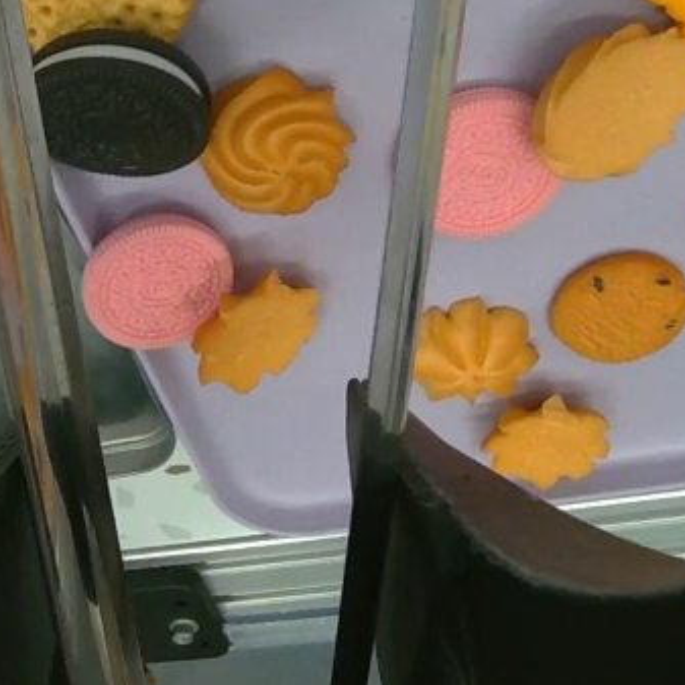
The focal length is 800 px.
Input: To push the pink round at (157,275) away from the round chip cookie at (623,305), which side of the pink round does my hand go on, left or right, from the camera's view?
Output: Right.
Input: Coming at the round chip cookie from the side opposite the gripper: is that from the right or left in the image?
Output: Right.
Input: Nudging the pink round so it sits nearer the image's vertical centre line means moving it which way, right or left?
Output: Right.
